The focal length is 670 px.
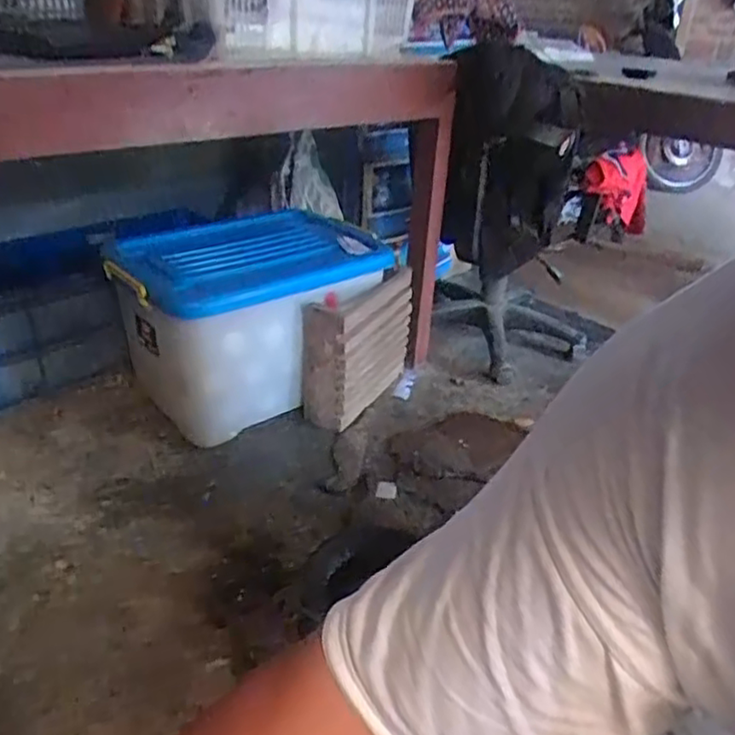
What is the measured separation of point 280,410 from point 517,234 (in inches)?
26.94

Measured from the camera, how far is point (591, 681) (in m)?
0.26

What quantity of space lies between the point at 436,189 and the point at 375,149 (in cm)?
30.0

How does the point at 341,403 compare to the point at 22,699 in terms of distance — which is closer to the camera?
the point at 22,699

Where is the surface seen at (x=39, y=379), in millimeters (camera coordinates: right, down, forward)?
(-742, 28, 1515)

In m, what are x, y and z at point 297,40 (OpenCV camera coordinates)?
(-0.127, -0.591, 1.211)

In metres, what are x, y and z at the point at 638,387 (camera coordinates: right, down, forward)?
(0.092, 0.007, 0.228)

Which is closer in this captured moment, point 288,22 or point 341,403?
point 288,22

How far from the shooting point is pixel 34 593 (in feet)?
3.52

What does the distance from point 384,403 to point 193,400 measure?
0.44 metres

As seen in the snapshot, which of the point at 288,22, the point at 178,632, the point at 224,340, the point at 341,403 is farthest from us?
the point at 341,403

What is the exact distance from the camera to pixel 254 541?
1.19 meters

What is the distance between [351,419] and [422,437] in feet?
0.53

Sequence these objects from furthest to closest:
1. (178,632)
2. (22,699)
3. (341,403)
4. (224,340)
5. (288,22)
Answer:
(341,403) → (224,340) → (288,22) → (178,632) → (22,699)

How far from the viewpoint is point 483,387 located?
5.524ft

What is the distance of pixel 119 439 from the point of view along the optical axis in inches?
55.95

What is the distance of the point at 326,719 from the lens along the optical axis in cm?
33.3

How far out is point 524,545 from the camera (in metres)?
0.26

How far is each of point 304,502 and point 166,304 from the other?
0.46 m

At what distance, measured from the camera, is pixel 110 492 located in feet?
4.17

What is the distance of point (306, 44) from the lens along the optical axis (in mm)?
1261

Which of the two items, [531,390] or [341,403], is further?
[531,390]

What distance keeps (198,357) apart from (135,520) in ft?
1.06
